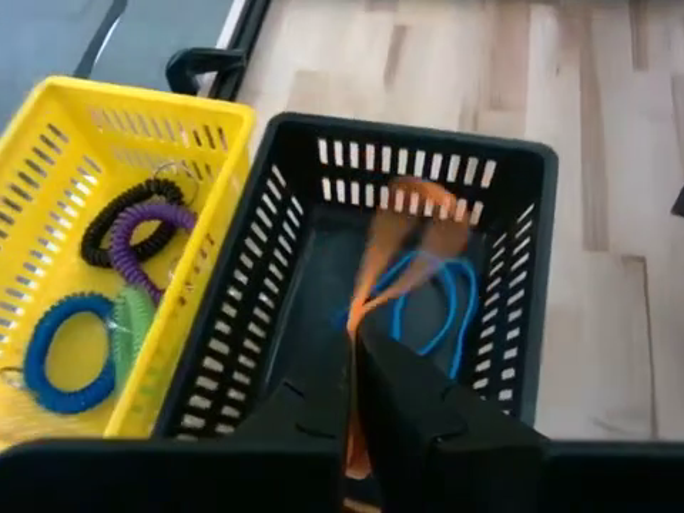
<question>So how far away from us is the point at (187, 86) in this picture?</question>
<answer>It's roughly 16.7 inches from the lens.</answer>
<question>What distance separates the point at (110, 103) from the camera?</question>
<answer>Close to 8.3 inches.</answer>
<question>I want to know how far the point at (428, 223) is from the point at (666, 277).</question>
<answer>8.9 inches</answer>
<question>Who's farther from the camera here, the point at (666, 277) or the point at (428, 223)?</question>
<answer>The farther one is the point at (666, 277).</answer>
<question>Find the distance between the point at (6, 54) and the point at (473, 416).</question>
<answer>Roughly 82.9 inches.</answer>
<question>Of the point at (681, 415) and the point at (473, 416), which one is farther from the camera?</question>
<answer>The more distant is the point at (681, 415).</answer>
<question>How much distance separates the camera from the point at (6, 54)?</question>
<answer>Approximately 62.6 inches.</answer>
